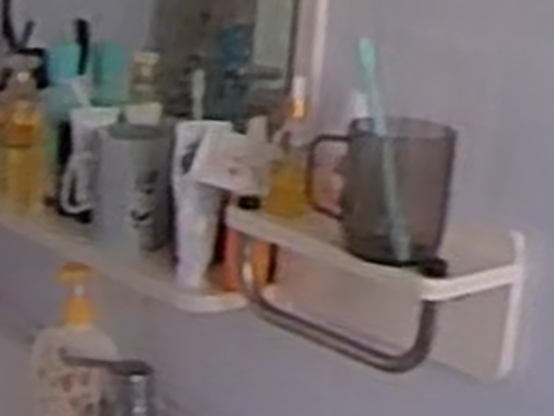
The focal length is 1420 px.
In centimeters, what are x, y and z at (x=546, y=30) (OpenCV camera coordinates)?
(19.9, -13.1, 106.5)

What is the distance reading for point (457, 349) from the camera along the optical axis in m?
1.155

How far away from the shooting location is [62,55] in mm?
1477

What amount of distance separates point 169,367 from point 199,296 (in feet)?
0.452

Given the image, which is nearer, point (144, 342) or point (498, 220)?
point (498, 220)

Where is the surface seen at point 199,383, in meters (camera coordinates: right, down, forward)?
(-0.076, 0.171, 1.374)

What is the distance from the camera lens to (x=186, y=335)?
138.8cm

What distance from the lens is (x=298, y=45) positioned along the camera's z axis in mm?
1226

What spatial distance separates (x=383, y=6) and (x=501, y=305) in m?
0.269

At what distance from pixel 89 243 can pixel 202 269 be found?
186mm

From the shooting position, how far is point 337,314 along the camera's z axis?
1253 millimetres

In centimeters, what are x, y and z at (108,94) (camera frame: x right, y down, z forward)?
(-17.8, -12.0, 150.8)

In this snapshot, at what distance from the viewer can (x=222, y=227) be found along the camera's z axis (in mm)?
1254

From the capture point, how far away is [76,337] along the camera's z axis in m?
1.428

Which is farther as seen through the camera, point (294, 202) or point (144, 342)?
point (144, 342)

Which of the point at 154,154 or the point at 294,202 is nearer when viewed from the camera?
the point at 294,202

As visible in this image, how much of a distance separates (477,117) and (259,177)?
20.4 cm

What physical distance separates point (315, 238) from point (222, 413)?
0.791 feet

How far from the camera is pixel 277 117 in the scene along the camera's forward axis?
47.29 inches

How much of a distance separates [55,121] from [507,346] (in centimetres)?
55.2

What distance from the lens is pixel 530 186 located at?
109.9cm
